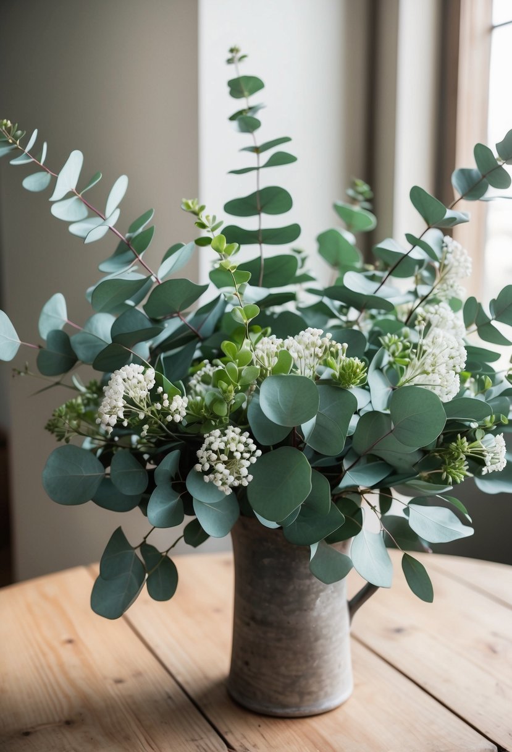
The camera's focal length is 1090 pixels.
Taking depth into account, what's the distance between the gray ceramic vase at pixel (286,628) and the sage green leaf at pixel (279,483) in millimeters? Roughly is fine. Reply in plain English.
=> A straight line from the gray ceramic vase at pixel (286,628) to the sage green leaf at pixel (279,483) would be 238 mm long.
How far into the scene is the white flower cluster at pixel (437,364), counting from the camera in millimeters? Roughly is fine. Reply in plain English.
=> The white flower cluster at pixel (437,364) appears at a camera distance of 1066 mm.
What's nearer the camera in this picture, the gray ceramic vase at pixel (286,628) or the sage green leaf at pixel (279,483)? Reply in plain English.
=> Depth-wise, of the gray ceramic vase at pixel (286,628) and the sage green leaf at pixel (279,483), the nearer is the sage green leaf.
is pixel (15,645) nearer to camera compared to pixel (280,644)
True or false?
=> false
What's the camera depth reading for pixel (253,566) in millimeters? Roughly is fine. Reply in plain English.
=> Pixel (253,566) lies at roughly 1175 mm from the camera.
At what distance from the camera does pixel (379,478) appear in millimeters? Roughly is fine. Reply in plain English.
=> The camera is separated from pixel (379,478) by 1098 mm.
